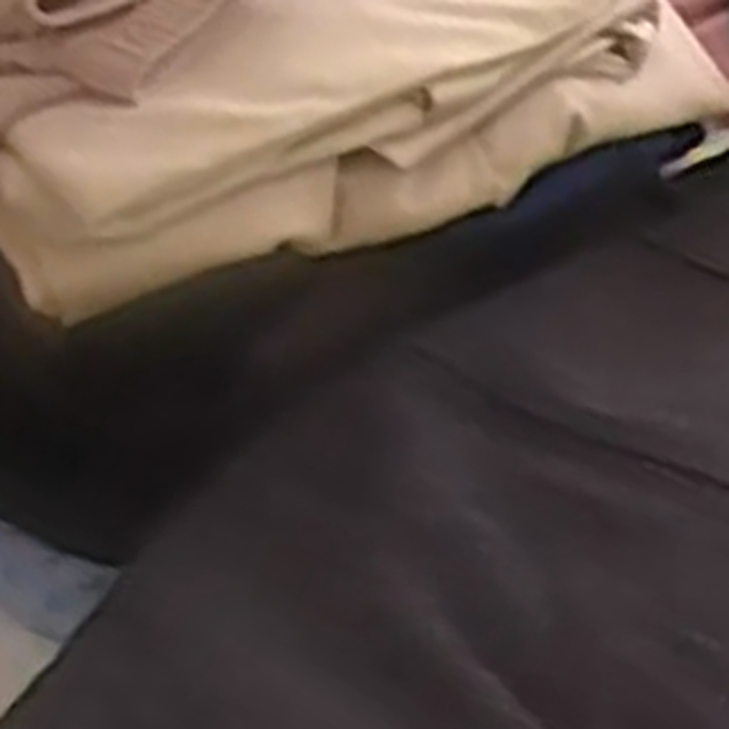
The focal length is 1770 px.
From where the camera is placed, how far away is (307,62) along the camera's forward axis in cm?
58.8

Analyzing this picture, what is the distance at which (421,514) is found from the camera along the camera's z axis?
553 millimetres

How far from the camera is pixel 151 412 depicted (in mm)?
675

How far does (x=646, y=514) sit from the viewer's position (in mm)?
536

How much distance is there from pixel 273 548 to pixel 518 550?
78 mm

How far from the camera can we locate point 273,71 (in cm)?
58.2

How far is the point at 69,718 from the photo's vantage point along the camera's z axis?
0.553 m

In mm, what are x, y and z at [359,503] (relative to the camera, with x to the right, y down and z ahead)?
(-1, 44, 558)

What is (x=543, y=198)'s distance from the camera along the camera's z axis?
653 millimetres

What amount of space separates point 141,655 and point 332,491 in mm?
78

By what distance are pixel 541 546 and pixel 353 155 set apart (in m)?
0.147

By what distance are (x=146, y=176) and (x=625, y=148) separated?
20.5 centimetres

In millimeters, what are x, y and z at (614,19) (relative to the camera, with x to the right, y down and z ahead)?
(93, -128, 659)

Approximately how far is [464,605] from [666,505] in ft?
0.230

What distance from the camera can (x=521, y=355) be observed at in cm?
59.5

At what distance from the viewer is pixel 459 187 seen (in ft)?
2.036

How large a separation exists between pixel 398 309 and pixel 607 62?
120mm

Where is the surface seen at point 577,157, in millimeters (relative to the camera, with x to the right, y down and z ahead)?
(78, -76, 650)
